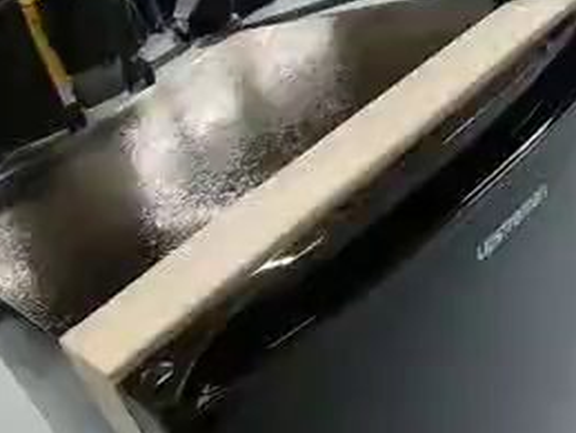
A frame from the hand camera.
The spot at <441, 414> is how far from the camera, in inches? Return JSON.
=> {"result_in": 13.5}
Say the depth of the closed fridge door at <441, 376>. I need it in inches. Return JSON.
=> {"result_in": 13.0}
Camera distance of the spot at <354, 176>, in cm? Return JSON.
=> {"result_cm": 30.2}
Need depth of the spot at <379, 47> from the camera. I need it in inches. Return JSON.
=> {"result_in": 18.8}
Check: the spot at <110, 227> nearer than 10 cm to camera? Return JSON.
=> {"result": false}
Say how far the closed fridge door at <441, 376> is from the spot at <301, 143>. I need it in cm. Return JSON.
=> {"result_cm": 16.3}
